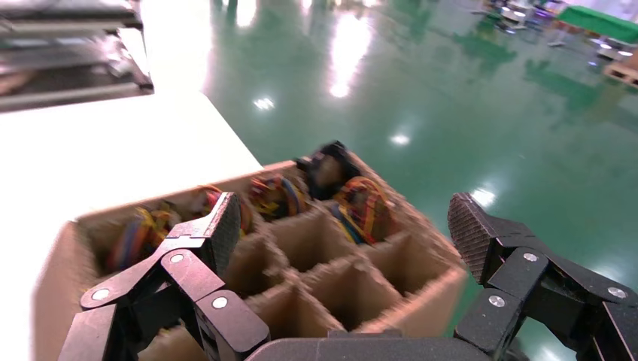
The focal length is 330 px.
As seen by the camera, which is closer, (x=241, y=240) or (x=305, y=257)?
(x=241, y=240)

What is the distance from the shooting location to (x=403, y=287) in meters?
0.479

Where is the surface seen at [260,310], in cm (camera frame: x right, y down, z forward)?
(-6.5, 13.7, 35.4)

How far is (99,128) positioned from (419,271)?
913mm

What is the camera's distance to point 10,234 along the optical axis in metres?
0.637

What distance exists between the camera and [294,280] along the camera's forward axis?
1.213 feet

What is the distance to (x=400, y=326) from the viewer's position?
34.5cm

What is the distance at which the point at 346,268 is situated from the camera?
0.404 metres

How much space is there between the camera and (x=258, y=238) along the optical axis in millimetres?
407

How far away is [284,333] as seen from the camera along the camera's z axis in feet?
1.331

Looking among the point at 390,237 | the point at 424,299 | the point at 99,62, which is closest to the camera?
the point at 424,299

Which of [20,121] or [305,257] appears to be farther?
[20,121]

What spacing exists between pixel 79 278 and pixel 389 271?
0.366 meters

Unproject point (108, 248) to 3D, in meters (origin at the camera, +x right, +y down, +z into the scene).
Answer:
(-0.252, 0.076, 0.386)

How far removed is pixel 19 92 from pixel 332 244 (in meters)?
1.658

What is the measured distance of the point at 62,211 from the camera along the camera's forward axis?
0.693m

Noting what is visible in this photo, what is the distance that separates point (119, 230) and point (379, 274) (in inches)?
12.32

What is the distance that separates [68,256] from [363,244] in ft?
1.072

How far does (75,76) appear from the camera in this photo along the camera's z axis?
60.79 inches

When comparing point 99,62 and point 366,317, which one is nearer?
point 366,317

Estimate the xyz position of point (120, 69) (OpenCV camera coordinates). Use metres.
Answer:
(-1.005, -0.575, 1.631)

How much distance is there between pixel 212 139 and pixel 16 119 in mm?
504

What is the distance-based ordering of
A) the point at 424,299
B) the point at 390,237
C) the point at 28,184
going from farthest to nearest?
the point at 28,184
the point at 390,237
the point at 424,299
